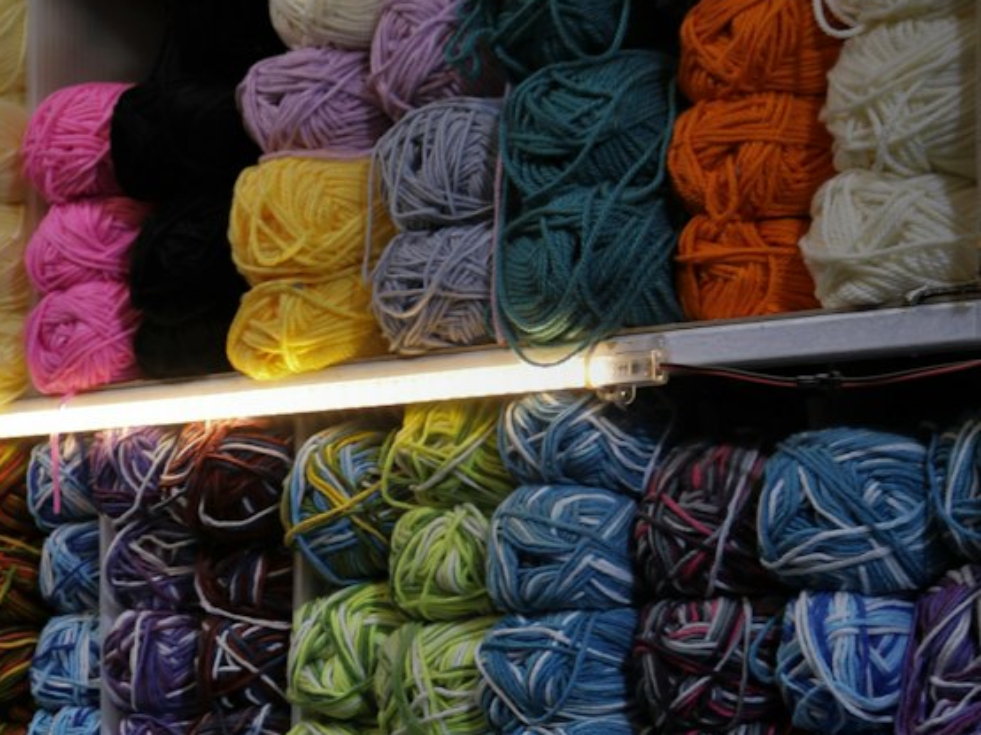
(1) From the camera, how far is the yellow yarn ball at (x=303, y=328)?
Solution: It's about 221.1 centimeters away.
